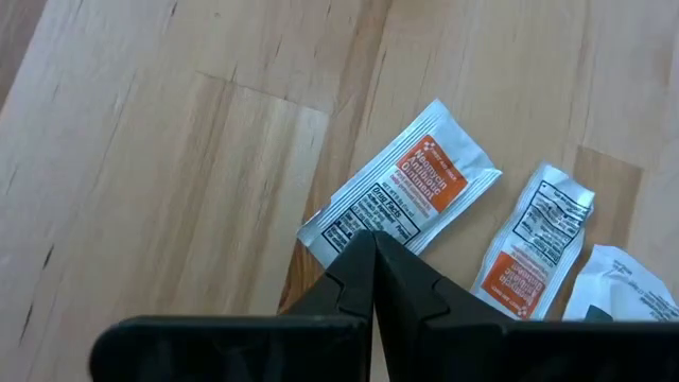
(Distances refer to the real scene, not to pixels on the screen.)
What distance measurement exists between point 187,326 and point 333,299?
34 mm

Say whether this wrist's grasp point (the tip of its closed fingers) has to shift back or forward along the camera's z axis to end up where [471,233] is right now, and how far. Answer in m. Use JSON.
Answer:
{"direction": "forward", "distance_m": 0.025}

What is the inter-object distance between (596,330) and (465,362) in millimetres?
17

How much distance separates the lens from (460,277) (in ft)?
0.436

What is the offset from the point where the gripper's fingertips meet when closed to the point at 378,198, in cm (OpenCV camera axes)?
(0.4, -1.7, 2.0)

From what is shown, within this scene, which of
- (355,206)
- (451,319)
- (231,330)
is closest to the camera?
(231,330)

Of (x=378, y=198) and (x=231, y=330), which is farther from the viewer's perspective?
(x=378, y=198)

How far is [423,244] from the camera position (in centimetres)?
13.1

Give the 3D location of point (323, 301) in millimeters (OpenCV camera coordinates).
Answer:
(-3, 20, 63)

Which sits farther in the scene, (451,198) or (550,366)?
(451,198)

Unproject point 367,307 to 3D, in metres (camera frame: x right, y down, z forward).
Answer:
(0.005, 0.021, 0.063)

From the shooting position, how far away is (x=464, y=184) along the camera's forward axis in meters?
0.134

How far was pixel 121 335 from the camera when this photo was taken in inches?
1.34

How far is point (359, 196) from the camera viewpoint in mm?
129

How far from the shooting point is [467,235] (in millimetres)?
134

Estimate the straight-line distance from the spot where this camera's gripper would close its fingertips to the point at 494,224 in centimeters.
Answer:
5.9

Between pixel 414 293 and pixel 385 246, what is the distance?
2.6cm

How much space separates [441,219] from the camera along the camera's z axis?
13.1 centimetres

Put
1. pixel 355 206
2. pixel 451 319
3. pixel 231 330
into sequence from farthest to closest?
pixel 355 206 > pixel 451 319 > pixel 231 330

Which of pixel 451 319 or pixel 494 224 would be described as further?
pixel 494 224

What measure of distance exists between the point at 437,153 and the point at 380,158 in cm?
2.3

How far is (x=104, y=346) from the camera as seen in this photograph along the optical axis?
1.35 inches

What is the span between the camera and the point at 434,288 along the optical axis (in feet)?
0.229

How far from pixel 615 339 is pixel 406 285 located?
0.128 ft

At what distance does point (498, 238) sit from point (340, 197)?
66 millimetres

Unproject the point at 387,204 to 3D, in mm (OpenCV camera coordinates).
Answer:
(17, 4, 130)

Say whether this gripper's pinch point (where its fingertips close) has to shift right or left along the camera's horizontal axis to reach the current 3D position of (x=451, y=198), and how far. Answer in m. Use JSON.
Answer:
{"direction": "right", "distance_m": 0.032}
